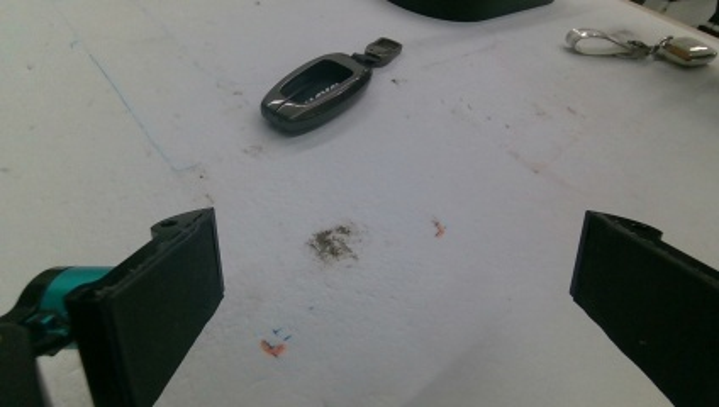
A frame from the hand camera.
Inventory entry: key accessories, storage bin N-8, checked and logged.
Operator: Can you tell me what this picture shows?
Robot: A dark, glossy key fob and a shiny metal keychain-like item lie on a marked, smudged tabletop, with two gripper fingers in the foreground.
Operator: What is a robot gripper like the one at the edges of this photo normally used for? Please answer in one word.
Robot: Grasping
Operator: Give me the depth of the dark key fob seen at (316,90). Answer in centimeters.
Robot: About 22.9 cm
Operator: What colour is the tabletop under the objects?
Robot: White or pale grey
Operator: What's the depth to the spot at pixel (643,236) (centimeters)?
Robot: About 7.7 cm
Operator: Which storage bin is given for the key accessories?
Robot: The key accessories are in storage bin N-8.
